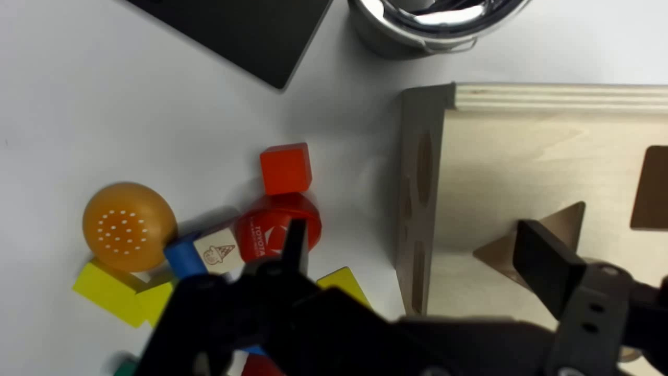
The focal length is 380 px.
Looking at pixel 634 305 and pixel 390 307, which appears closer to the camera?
pixel 634 305

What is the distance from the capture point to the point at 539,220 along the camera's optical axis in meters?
0.155

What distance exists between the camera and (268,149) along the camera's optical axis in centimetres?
27.1

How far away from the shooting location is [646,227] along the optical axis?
0.499ft

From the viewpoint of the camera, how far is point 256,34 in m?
0.259

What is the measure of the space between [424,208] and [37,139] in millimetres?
284

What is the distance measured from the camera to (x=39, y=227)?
0.981 ft

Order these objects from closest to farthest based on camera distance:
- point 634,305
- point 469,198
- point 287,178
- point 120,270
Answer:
point 634,305 < point 469,198 < point 287,178 < point 120,270

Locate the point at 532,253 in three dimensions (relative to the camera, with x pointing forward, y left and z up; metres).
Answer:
(0.144, -0.073, -0.024)

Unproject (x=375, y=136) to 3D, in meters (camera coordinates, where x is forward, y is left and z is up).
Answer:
(0.278, -0.028, 0.039)

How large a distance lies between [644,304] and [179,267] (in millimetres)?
259

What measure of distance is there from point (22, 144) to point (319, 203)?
0.733ft

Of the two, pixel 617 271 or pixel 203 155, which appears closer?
pixel 617 271

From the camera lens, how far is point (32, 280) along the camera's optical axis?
0.310 metres

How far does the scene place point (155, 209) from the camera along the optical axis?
0.281m

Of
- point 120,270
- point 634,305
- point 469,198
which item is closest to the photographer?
point 634,305

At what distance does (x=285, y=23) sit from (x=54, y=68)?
16.7cm

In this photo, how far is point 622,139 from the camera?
0.474 ft

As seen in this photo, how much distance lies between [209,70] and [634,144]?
9.68 inches

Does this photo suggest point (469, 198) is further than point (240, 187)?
No

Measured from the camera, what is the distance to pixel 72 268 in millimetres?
307

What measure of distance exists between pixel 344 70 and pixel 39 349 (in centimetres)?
34.3

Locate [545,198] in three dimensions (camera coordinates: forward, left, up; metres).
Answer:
(0.152, -0.083, -0.004)
